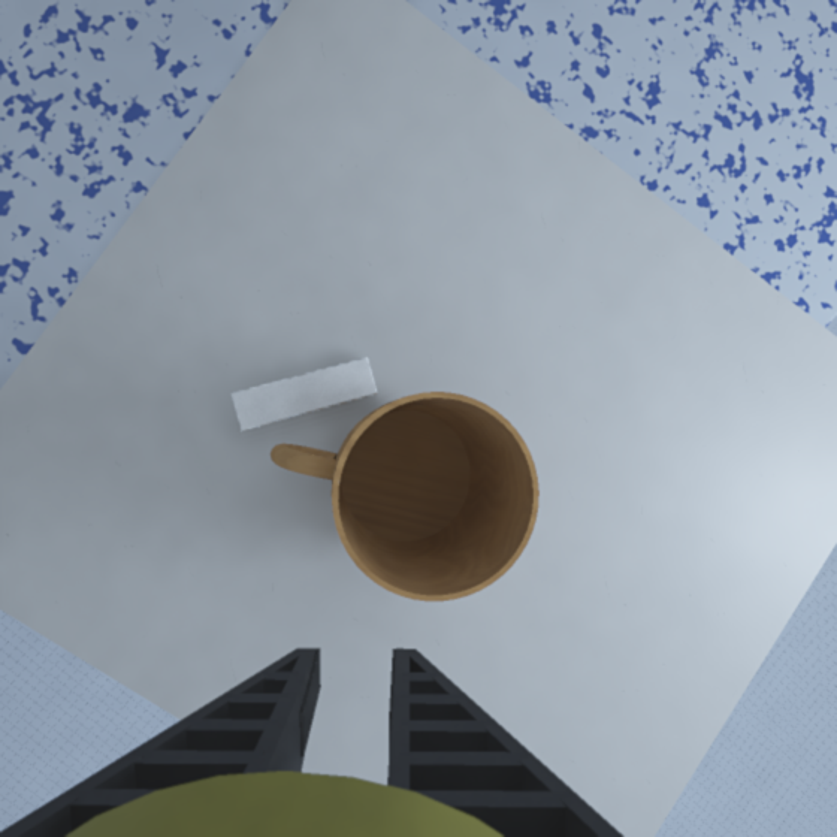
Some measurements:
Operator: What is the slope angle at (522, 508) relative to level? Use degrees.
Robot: 90
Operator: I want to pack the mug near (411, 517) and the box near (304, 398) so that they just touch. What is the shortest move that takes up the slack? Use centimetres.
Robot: 1.0
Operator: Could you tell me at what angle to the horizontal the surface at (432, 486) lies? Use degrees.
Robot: 0
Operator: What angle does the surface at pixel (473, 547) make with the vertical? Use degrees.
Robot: 2
